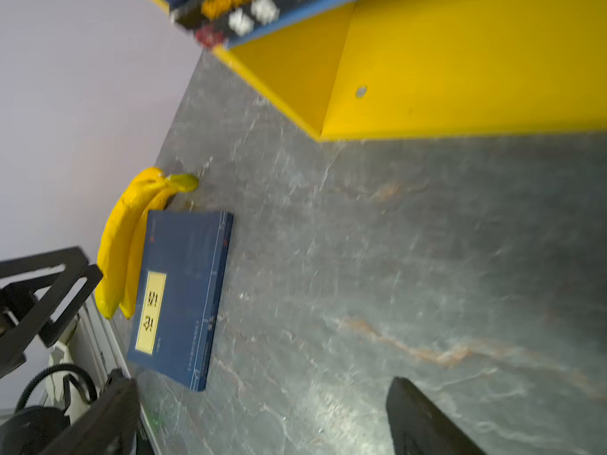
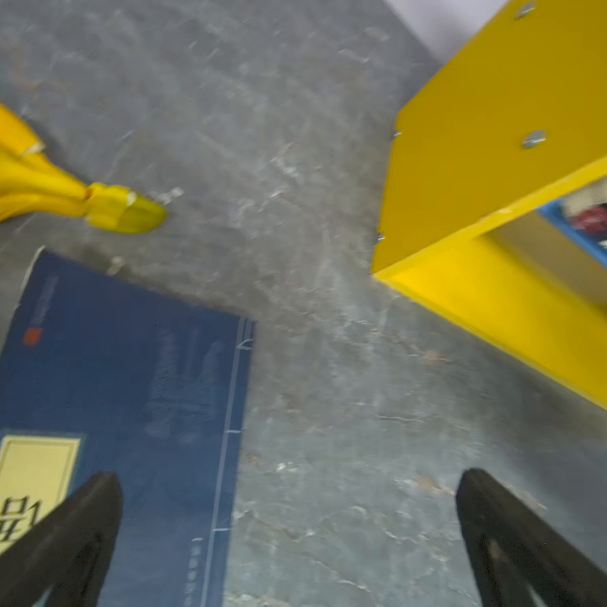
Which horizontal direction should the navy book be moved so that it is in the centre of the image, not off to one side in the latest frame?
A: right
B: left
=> A
